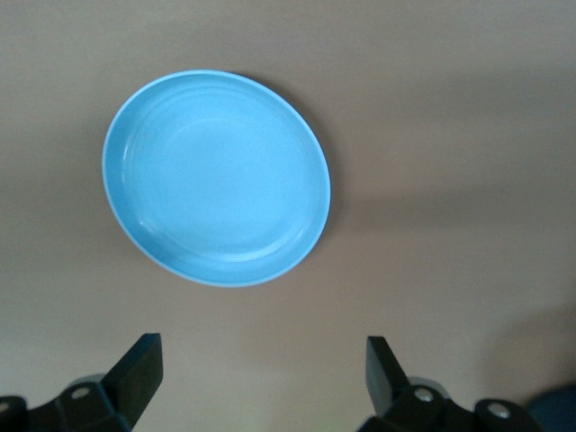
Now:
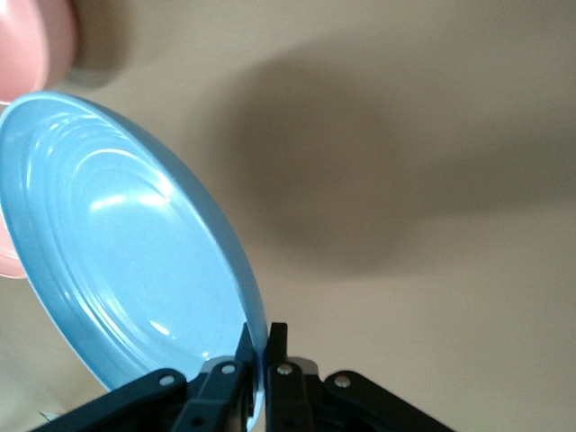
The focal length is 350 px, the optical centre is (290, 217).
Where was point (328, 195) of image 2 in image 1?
[45, 181]
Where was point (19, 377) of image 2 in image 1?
out of view
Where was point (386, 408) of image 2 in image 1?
on the gripper
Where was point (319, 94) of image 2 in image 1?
[24, 89]
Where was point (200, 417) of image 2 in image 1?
on the gripper
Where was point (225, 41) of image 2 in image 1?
out of view
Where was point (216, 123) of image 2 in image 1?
out of view
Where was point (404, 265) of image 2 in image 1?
[117, 250]
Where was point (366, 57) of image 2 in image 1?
[59, 67]
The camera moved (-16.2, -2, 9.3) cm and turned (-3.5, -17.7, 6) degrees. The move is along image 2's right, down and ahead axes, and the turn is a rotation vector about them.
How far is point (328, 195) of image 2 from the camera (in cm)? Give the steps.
Match in image 1: (45, 181)
Lens distortion: small
Without the rotation = (45, 181) rotated by (3.5, 17.7, -6) degrees = (177, 183)
Parallax in x = 177 - 328 = -151 px
Pixels from centre = 177 - 290 = -113 px
Depth = (focal length * move right - pixels from centre * move ahead) / parallax = (350 * (-16.2) - (-113) * 9.3) / (-151) = (-5670 - (-1050.9)) / (-151) = -4619.1 / (-151) = 30.6 cm
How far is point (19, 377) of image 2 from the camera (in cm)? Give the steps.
Match in image 1: out of view, so can't triangulate
Depth by eye ~ 74.2 cm
